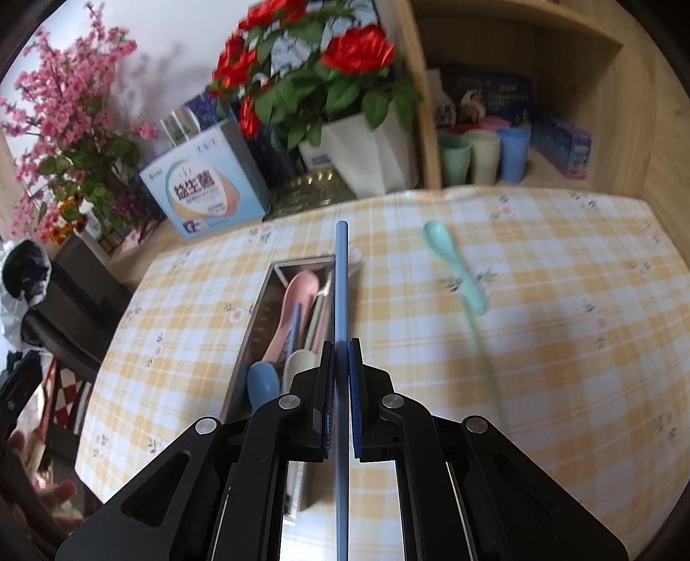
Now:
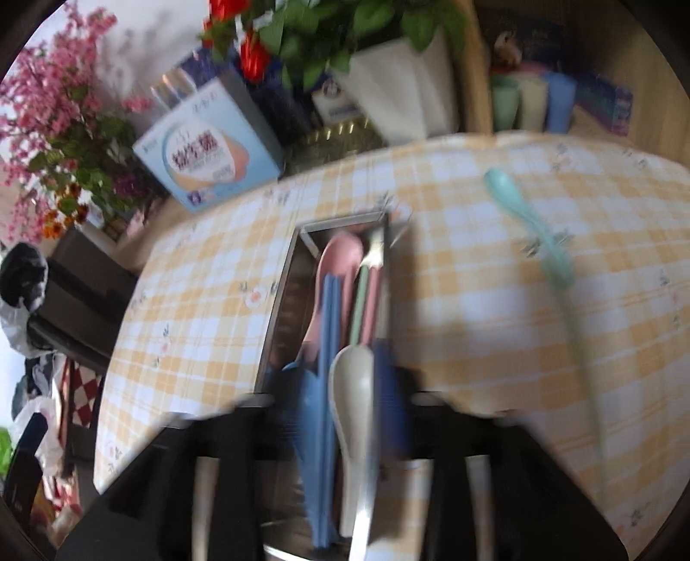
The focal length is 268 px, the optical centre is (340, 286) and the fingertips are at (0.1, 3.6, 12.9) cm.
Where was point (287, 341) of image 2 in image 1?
[258, 349]
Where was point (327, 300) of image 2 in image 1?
[288, 320]
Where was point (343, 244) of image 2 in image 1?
[305, 278]
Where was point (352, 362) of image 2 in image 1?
[301, 361]
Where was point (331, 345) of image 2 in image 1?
[288, 352]
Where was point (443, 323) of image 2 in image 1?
[373, 341]
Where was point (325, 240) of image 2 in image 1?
[293, 274]
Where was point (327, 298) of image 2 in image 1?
[289, 319]
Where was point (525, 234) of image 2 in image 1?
[450, 274]
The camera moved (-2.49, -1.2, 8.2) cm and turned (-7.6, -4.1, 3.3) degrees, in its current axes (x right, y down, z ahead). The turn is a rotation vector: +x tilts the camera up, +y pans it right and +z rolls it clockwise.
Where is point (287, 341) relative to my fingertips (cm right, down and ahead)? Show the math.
Same point in image 1: (258, 349)
Lens distortion: small
With the camera's turn undone = (258, 349) rotated by (7.6, 4.1, -3.3) degrees = (283, 315)
Disparity in y = 315 - 341 = -26 px
Pixels from centre = 315 - 286 = 29 px
Depth = (focal length * move down - pixels from centre * move ahead) / disparity = (268 * (-1.2) - 29 * 8.2) / (-26) = (-321.6 - 237.8) / (-26) = -559.4 / (-26) = 21.5 cm
Right of the camera: about -4.4 cm
Down from the camera: about 4.6 cm
From the fingertips = (right, down, depth) - fingertips = (-4.4, 4.6, 21.5) - (0.1, 3.6, 12.9) = (-4.5, 1.0, 8.6) cm
Between the fingers? no
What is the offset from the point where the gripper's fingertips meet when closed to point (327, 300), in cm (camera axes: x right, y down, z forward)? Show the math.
Same point in image 1: (288, 320)
Lens distortion: too large to triangulate
Depth by eye: about 22.4 cm
Right of the camera = (x - centre x) * depth / focal length = (327 - 340) * 22.4 / 268 = -1.1 cm
Down from the camera = (y - centre y) * depth / focal length = (300 - 286) * 22.4 / 268 = 1.2 cm
From the fingertips = (right, down, depth) - fingertips = (-1.1, 1.2, 22.4) - (0.1, 3.6, 12.9) = (-1.2, -2.4, 9.5) cm
Between the fingers? no
